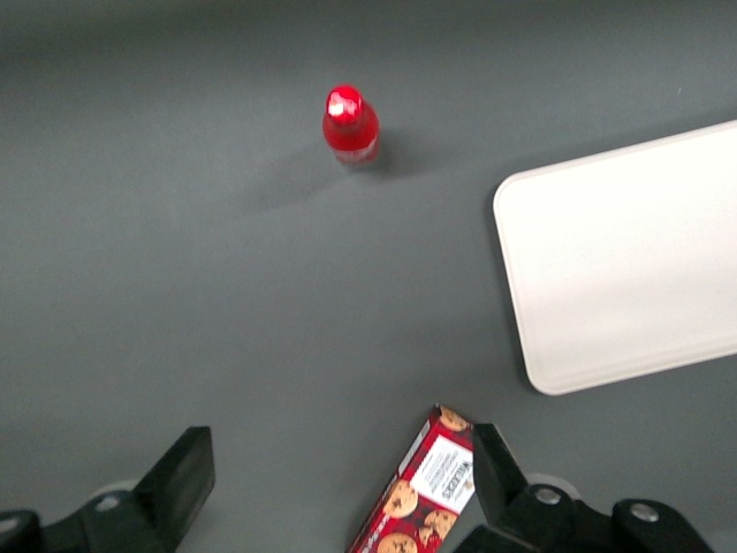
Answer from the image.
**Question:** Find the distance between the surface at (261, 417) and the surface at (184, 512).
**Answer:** Approximately 36.5 centimeters.

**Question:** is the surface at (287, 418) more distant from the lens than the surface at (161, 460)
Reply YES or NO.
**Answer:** YES

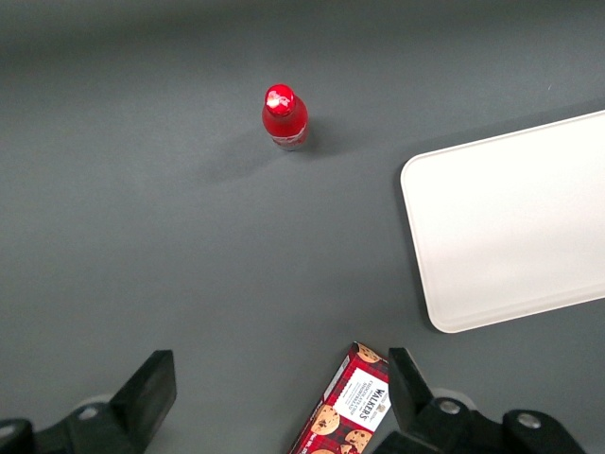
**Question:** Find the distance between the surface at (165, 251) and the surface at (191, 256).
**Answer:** Approximately 3.3 centimeters.

